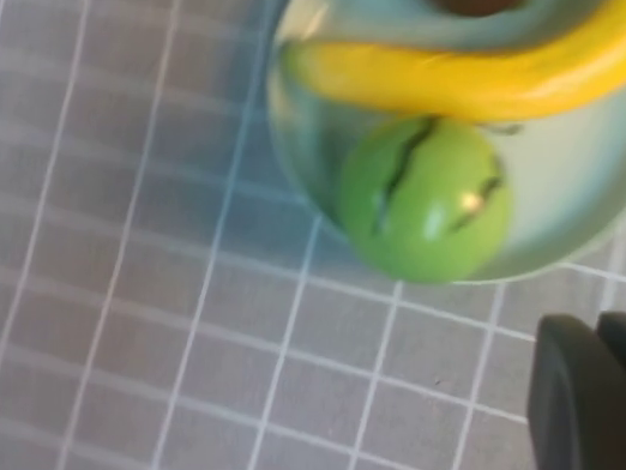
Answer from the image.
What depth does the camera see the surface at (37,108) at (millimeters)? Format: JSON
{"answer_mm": 384}
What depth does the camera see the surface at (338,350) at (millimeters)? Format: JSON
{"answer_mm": 362}
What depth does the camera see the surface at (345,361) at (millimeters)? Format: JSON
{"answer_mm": 362}
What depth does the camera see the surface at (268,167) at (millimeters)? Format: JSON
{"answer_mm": 369}
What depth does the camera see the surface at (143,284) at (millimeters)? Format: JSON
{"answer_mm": 375}
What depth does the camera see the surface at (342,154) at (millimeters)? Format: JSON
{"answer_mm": 359}
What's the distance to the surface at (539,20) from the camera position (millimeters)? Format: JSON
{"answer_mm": 352}
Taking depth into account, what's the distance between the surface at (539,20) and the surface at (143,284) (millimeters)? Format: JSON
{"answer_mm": 237}
